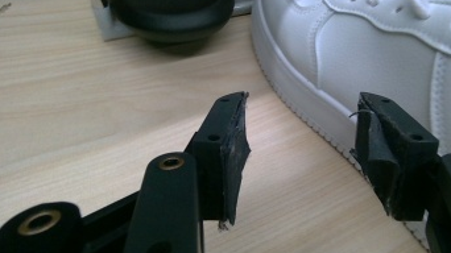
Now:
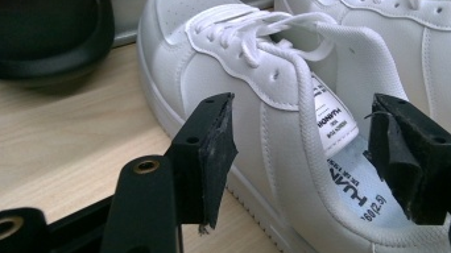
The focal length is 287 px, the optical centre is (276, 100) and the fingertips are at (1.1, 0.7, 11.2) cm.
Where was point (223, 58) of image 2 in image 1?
[372, 15]
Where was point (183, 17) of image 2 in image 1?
out of view
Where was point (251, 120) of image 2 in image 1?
[416, 75]
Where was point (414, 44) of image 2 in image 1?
out of view
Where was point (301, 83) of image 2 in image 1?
out of view
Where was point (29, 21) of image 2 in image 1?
out of view
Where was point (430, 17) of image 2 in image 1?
out of view
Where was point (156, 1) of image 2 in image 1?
out of view
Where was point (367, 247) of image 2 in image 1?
out of view
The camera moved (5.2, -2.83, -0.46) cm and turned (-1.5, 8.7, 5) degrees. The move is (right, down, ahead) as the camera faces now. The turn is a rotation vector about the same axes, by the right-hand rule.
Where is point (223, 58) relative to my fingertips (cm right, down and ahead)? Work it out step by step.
In image 1: (372, 15)
Lens distortion: small
Without the rotation = (372, 15) rotated by (1.5, -8.7, -5) degrees = (318, 4)
Shift in x = 318 − 223 = 95 px
Pixels from centre = 318 − 276 = 42 px
Depth = (focal length × move right − pixels from centre × move ahead) ÷ shift = (287 × 5.2 − 42 × (-0.46)) ÷ 95 = (1492.4 − (-19.32)) ÷ 95 = 1511.72 ÷ 95 = 15.9 cm
Right of the camera = (x − centre x) × depth ÷ focal length = (223 − 276) × 15.9 ÷ 287 = -2.9 cm
Down from the camera = (y − centre y) × depth ÷ focal length = (58 − 100) × 15.9 ÷ 287 = -2.3 cm
From the fingertips = (right, down, depth) − fingertips = (-2.9, -2.3, 15.9) − (1.1, 0.7, 11.2) = (-4.0, -3.0, 4.7) cm
Between the fingers? no
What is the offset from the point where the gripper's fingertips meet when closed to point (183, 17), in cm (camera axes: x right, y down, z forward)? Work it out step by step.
In image 1: out of view, so can't triangulate
Estimated depth ≈ 20.0 cm
Right of the camera = (x − centre x) × depth ÷ focal length = (183 − 276) × 20.0 ÷ 287 = -6.5 cm
Down from the camera = (y − centre y) × depth ÷ focal length = (17 − 100) × 20.0 ÷ 287 = -5.8 cm
From the fingertips = (right, down, depth) − fingertips = (-6.5, -5.8, 20.0) − (1.1, 0.7, 11.2) = (-7.6, -6.5, 8.8) cm
Between the fingers? no
